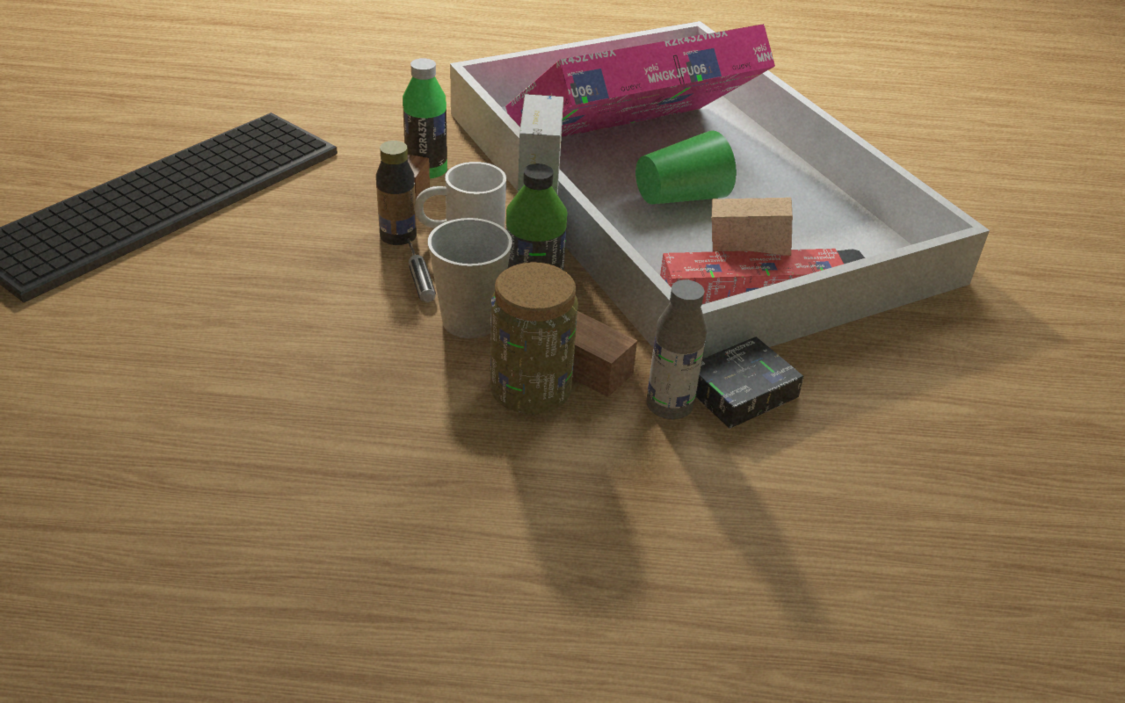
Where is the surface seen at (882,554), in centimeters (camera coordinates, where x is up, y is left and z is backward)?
(-17.6, -27.8, -94.0)

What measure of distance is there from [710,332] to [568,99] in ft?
1.17

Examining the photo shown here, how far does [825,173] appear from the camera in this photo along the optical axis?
4.660ft

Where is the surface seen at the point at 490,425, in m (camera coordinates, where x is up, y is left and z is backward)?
(-0.071, 0.069, -1.037)

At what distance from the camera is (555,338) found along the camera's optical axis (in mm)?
990

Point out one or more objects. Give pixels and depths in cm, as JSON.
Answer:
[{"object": "screwdriver", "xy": [421, 277], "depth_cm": 118.3}, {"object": "mug", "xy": [468, 201], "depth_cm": 121.4}]

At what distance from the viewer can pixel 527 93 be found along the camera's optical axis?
1.36m

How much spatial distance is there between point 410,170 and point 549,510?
459 millimetres

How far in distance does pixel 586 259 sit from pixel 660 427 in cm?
26.4

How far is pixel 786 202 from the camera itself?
3.951ft

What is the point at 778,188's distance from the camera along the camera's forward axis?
4.573 ft

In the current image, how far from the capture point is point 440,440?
3.339 feet

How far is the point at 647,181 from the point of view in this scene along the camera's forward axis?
51.70 inches

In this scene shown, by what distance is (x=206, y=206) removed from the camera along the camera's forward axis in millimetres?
1274

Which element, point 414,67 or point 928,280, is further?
point 414,67

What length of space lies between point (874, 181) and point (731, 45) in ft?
0.81

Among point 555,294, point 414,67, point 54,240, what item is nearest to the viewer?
point 555,294

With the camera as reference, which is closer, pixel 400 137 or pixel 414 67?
pixel 414 67
